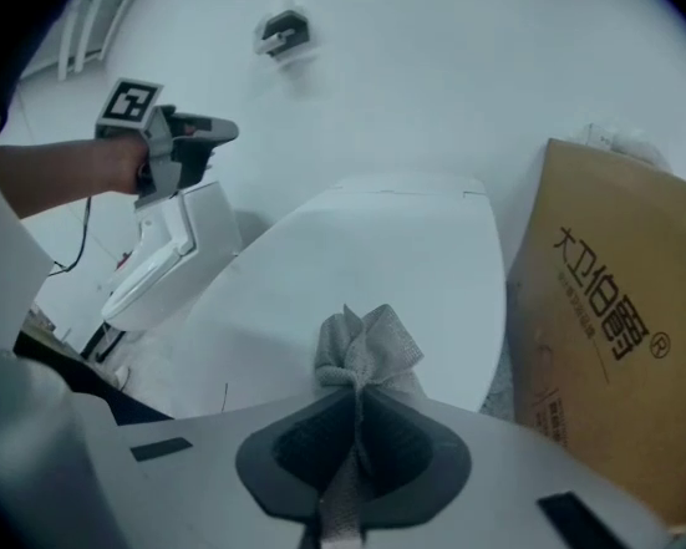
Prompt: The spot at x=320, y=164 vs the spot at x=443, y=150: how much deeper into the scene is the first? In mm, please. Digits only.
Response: 217

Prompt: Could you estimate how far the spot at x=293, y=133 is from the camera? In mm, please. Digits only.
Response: 672

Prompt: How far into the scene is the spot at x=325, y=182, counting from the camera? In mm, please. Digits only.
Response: 760

